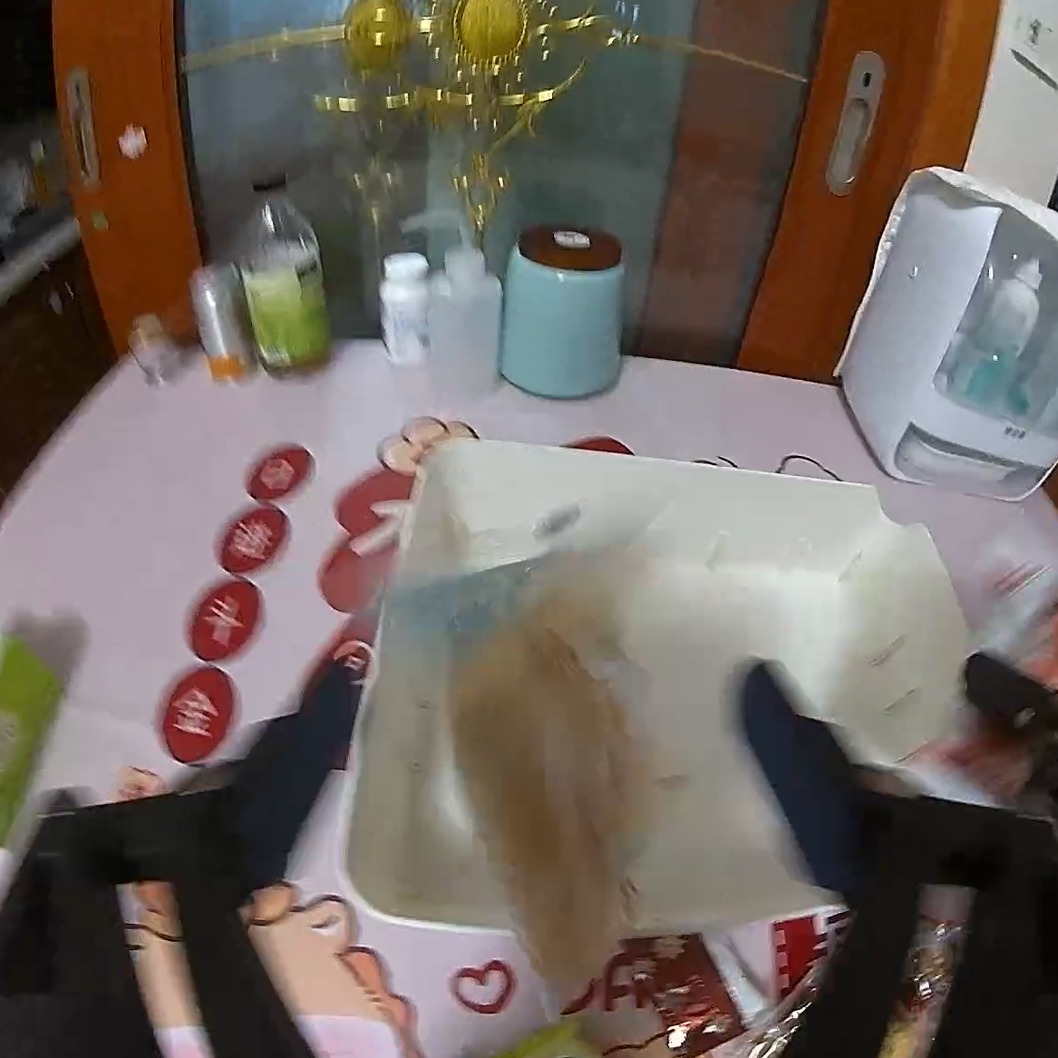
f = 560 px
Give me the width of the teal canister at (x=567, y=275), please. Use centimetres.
Something like 9.9 cm.
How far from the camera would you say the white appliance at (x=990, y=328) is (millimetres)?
Roughly 349 mm.
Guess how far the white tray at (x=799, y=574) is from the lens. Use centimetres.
It's 37.0 cm away.
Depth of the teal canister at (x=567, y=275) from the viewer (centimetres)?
The camera is 40.6 cm from the teal canister at (x=567, y=275).
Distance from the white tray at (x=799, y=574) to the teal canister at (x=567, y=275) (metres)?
Around 0.285 m.
